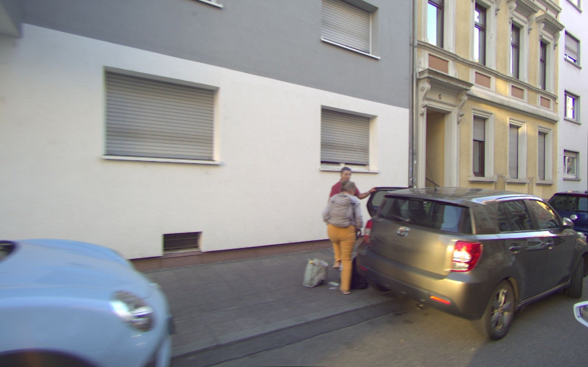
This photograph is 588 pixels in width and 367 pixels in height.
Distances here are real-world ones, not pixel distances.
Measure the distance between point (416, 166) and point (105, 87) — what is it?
24.4 feet

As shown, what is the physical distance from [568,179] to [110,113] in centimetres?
1901

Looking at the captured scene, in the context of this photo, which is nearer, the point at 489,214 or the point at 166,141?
the point at 489,214

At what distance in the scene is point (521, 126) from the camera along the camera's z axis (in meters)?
12.0

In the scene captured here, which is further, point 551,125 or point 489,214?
point 551,125

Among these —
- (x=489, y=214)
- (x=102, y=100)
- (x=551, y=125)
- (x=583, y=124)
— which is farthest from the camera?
(x=583, y=124)

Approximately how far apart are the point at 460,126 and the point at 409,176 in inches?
122

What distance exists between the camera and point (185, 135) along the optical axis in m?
5.36

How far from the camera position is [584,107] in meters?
15.8

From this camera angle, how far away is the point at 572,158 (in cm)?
1524

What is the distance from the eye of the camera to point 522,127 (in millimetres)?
12063

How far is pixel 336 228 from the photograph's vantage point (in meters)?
4.21

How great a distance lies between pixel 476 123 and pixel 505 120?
1.61 m

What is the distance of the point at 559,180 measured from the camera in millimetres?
14099

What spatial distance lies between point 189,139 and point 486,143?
10.2 m

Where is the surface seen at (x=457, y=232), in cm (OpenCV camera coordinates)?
(166, 46, 311)

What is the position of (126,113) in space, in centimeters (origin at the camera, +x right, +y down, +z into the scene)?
(-275, -113, 489)

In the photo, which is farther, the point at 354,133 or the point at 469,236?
the point at 354,133

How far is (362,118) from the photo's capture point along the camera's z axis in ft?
25.4

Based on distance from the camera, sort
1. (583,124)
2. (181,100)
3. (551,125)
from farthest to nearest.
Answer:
(583,124) → (551,125) → (181,100)

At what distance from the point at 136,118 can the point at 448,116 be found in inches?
342

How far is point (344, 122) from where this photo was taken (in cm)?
738

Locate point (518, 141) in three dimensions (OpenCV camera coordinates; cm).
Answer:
(883, -171, 1199)
